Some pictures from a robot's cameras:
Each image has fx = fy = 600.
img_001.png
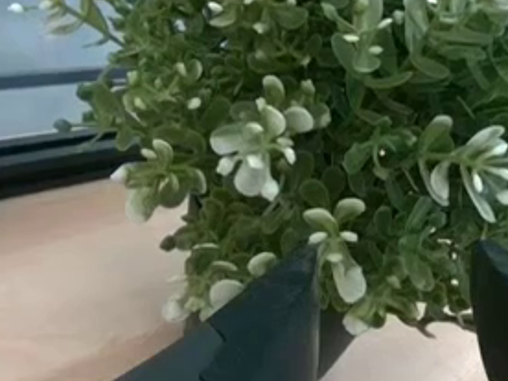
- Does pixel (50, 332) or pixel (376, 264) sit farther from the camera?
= pixel (50, 332)
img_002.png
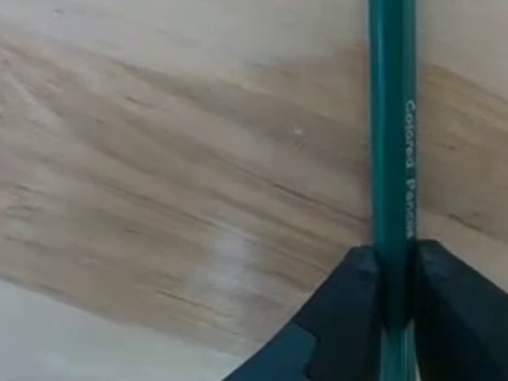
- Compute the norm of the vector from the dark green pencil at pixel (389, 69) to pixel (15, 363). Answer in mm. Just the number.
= 90
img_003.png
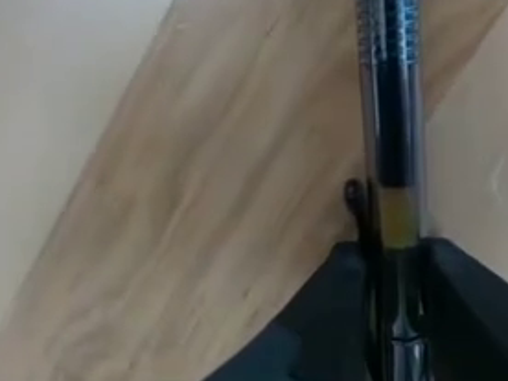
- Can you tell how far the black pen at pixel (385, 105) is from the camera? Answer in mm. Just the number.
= 77
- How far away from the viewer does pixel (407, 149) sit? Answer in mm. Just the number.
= 79
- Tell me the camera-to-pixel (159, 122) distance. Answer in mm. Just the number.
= 87
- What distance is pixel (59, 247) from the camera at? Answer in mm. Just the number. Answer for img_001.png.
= 288
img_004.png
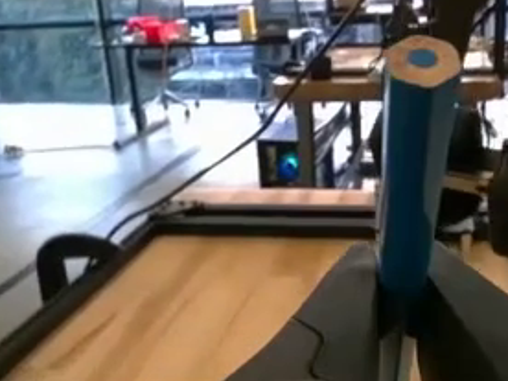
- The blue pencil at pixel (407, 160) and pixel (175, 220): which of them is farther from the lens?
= pixel (175, 220)
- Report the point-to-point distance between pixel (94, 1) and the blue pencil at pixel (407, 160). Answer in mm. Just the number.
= 4842
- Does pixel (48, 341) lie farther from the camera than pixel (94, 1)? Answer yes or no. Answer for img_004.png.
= no
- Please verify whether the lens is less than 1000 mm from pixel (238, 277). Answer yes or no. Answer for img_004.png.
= yes
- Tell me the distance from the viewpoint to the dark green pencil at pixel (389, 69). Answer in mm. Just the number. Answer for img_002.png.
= 95
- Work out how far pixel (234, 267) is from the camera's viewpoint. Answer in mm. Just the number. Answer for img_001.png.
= 139
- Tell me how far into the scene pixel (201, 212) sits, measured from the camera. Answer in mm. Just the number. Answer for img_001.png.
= 149
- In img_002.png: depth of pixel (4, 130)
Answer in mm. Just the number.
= 113
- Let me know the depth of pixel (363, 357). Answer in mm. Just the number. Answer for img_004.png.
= 65
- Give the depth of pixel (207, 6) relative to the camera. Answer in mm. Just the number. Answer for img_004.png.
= 4335
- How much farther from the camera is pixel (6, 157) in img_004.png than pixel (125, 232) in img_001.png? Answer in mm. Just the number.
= 3831
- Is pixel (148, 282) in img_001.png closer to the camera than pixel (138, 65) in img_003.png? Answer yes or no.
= no
